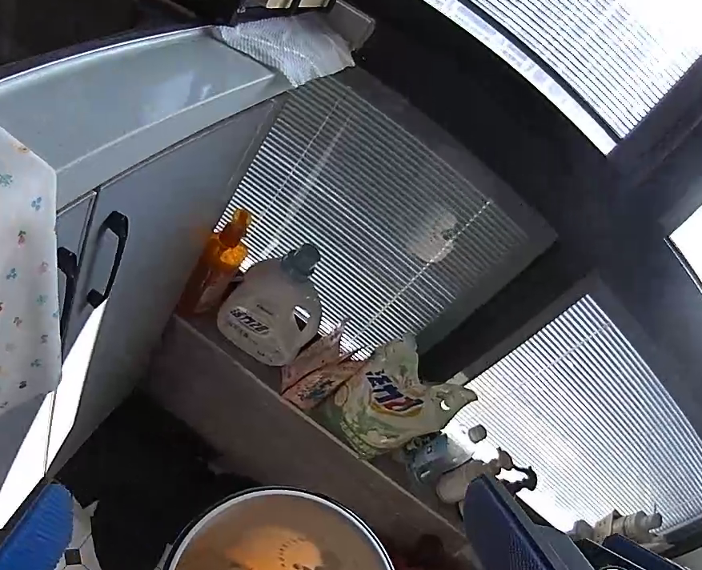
the surface at (443, 82)-to-surface at (234, 273) depth gap = 21 centimeters
real distance the surface at (234, 273) to the surface at (443, 82) = 48 centimeters
camera-to-surface at (644, 420) distance = 80 centimeters
sensor-to-surface at (142, 542) distance = 89 centimeters
est. distance the surface at (325, 363) to the surface at (374, 226) = 25 centimeters
the surface at (374, 226) depth estimate = 81 centimeters
3D distance between the surface at (644, 420) and the surface at (142, 542) = 107 centimeters
